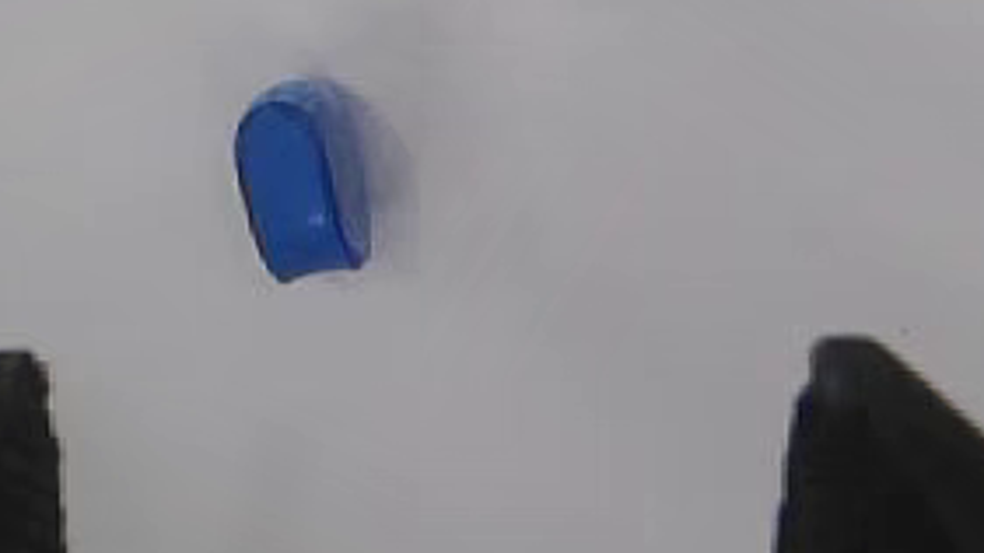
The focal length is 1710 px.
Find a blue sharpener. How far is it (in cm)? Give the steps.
Location: (299, 162)
Edge pixels: (284, 86), (321, 272)
Size in the image = √((321 - 284)² + (272 - 86)²) = 190 px
True size ≈ 3.8 cm
Depth = focal length × true size / size in the image = 1710 × 3.8 / 190 = 34.2 cm
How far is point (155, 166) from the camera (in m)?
0.376
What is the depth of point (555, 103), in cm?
36.3
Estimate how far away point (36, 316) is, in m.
0.381
